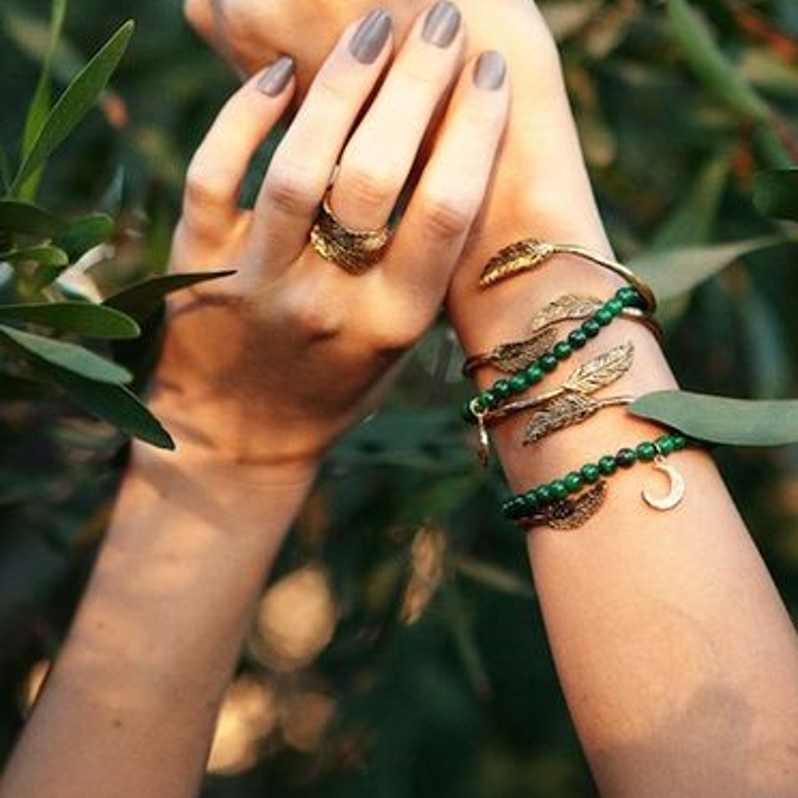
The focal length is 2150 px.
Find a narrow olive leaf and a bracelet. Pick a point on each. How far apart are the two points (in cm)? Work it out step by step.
Narrow olive leaf: pixel (764, 415), depth ≈ 62.2 cm
Bracelet: pixel (593, 488), depth ≈ 64.2 cm
Difference in the image plane ≈ 5.4 cm
Depth difference = 64.2 - 62.2 = 2.0 cm
Total distance = sqrt(difference in the image plane^2 + depth difference^2) = sqrt(5.4^2 + 2.0^2) = 5.8 cm
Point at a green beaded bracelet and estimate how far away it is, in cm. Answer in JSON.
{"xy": [554, 355], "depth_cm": 66.0}
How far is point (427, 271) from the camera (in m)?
0.678
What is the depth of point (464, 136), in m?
0.676
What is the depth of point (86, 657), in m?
0.689
